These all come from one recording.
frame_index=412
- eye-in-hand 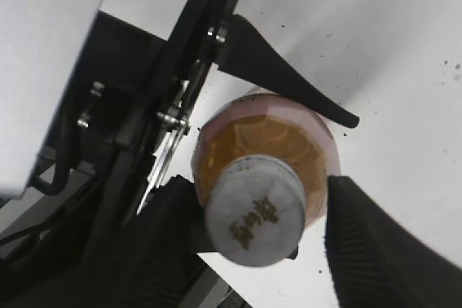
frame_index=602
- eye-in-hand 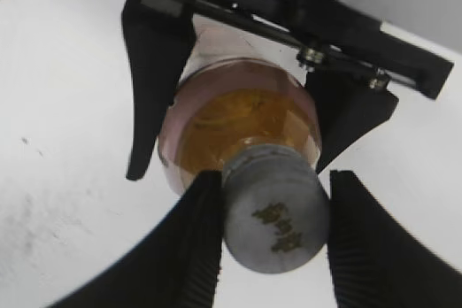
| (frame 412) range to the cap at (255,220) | 108 millimeters |
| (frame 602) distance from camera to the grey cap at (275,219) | 105 millimeters |
